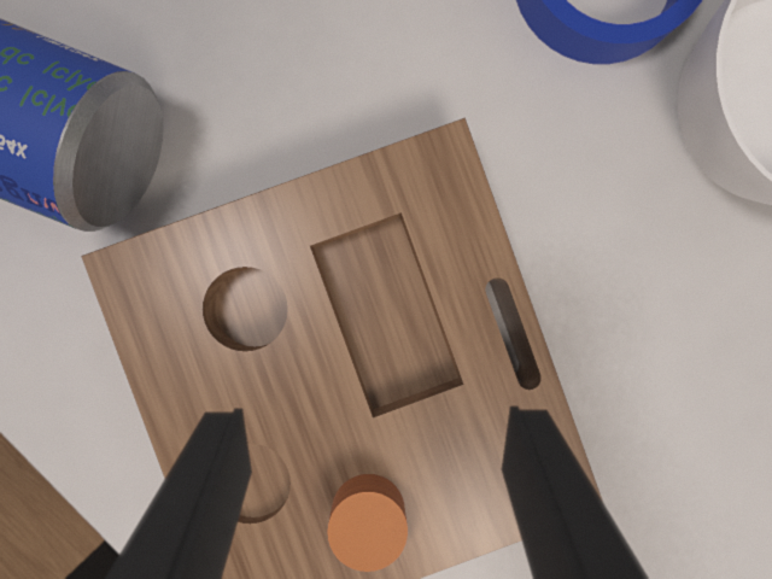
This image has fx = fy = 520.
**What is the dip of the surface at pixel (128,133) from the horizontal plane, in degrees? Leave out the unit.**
90

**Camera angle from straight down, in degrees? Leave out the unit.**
1

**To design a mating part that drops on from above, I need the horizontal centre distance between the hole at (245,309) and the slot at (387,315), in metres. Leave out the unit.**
0.065

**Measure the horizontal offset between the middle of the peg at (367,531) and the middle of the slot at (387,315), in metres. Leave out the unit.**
0.090

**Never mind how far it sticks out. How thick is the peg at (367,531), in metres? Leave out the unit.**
0.034

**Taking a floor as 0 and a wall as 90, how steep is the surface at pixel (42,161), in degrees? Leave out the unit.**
22

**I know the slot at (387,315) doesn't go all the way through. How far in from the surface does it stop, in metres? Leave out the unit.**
0.016

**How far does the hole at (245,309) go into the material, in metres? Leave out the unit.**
0.019

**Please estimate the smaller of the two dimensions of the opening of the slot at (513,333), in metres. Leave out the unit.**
0.011

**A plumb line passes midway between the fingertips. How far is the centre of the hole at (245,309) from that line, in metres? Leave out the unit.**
0.061

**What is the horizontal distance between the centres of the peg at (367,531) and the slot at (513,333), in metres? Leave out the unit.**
0.105

